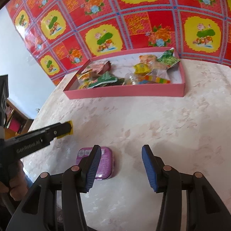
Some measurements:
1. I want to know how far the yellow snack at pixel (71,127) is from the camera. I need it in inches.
7.2 in.
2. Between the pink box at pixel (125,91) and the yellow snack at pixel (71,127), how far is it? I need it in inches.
4.7 in.
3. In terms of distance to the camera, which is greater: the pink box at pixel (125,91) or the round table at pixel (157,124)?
The pink box.
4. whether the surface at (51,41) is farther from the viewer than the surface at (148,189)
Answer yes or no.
Yes.
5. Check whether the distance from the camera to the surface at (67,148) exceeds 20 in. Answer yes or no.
No.
